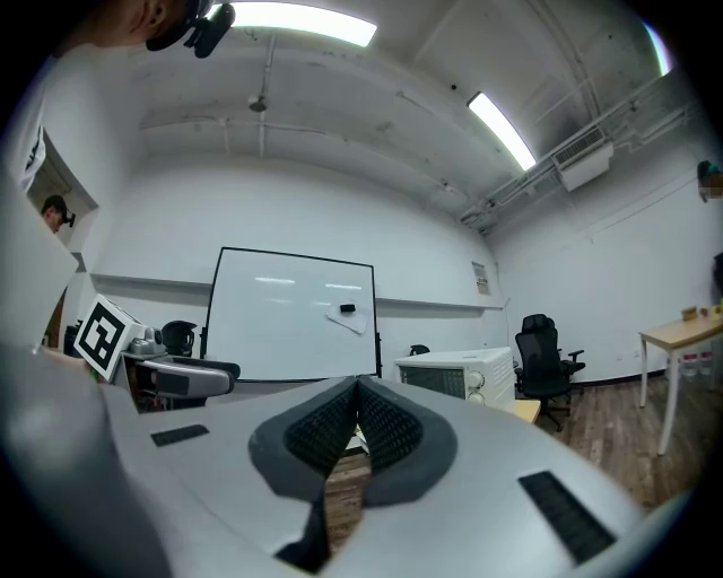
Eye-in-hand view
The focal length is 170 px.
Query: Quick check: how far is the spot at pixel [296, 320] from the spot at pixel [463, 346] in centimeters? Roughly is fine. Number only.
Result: 205
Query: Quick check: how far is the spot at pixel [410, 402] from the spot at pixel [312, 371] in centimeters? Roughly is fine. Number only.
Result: 111
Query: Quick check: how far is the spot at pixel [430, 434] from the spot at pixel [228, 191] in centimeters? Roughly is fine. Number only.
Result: 201
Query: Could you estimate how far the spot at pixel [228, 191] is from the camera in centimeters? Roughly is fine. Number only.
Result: 124
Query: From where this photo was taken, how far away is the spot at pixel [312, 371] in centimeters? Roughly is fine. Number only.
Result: 102
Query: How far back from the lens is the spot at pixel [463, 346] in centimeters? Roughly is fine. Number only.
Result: 198
